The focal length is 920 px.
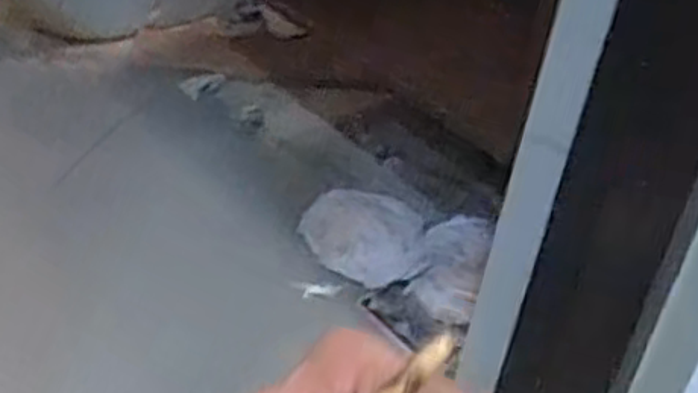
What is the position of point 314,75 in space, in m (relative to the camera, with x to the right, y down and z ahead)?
(-0.058, -0.207, 1.551)

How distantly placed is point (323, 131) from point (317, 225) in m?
0.196

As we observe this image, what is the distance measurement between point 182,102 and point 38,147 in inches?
9.19

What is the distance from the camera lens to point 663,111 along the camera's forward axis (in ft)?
3.146

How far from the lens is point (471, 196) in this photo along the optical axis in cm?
137.5

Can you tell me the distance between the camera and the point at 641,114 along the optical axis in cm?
95.6

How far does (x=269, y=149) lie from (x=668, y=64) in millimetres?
646

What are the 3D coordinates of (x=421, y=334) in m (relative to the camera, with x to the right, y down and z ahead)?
(0.084, 0.163, 1.153)

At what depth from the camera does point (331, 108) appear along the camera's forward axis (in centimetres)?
149.1

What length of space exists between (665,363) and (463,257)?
25.6cm

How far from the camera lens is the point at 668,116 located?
0.958 metres

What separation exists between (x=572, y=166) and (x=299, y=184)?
494 mm

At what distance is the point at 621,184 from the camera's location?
1027 mm

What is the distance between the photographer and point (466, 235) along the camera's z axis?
4.127 feet

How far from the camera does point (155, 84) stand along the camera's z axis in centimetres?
141.5

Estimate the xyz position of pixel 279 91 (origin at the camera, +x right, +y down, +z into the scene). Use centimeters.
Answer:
(-11.1, -16.9, 146.8)

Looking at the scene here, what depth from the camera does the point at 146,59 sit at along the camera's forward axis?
1.430 meters
